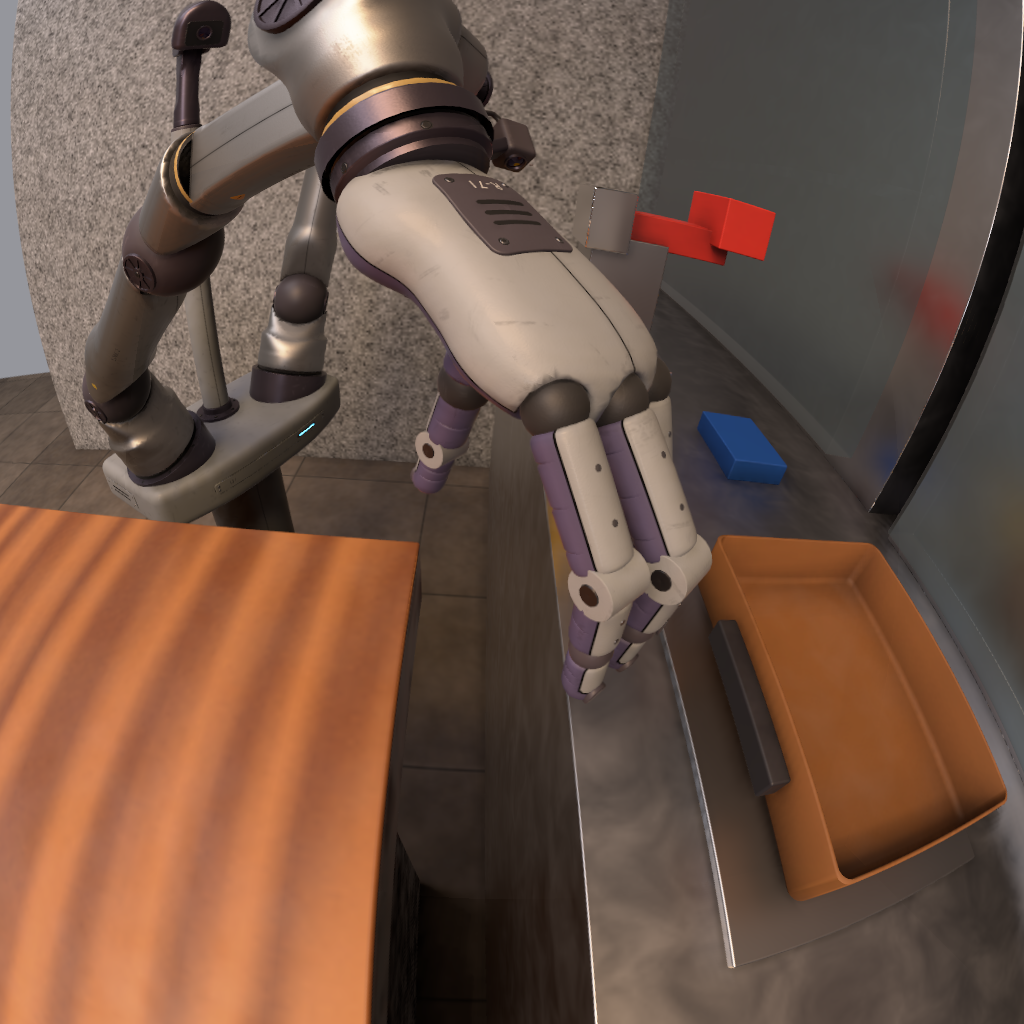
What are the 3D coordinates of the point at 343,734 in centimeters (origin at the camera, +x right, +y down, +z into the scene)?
(-7.1, 9.3, 18.4)

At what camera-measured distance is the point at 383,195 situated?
0.399 ft

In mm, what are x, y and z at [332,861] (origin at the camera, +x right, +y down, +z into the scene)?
(-66, 129, 142)

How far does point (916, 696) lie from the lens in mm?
285

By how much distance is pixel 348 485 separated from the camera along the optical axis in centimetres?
198.3

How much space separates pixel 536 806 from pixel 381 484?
5.773ft

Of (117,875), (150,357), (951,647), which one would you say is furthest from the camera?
(150,357)

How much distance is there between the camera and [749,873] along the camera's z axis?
0.22m

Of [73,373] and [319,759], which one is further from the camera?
[73,373]

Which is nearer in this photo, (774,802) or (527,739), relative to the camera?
(774,802)

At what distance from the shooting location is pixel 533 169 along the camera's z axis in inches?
54.66

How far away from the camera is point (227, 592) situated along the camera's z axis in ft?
0.76

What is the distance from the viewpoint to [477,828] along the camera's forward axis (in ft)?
3.36

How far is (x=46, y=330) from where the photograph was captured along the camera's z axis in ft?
5.04

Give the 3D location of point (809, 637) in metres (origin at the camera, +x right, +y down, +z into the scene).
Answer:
(0.238, 0.101, 0.337)

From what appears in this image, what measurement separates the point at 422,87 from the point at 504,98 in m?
1.65

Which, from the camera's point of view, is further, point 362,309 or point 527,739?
point 362,309

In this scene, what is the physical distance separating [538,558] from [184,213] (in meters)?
0.44

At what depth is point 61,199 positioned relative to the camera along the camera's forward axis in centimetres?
116.8

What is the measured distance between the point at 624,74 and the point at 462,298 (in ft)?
5.84

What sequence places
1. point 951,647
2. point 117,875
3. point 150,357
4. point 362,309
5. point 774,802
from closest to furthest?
1. point 117,875
2. point 774,802
3. point 951,647
4. point 150,357
5. point 362,309

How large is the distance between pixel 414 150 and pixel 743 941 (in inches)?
15.52

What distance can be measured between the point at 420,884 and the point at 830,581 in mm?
1067
